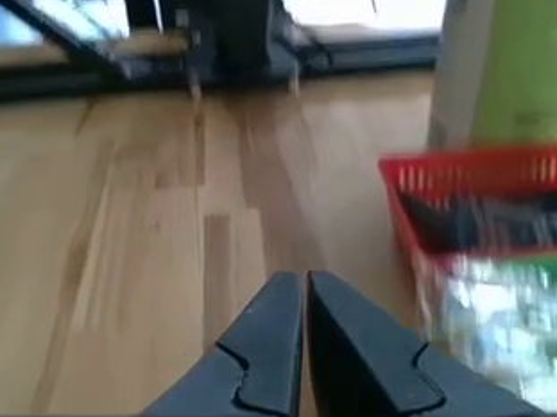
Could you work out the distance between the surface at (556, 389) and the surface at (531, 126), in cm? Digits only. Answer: 24.1
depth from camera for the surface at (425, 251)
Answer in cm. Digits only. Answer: 36.4
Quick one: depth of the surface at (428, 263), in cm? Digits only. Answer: 30.6
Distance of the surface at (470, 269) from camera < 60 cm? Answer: yes
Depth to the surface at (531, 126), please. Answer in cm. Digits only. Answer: 42.5
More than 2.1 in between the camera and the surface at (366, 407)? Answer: yes
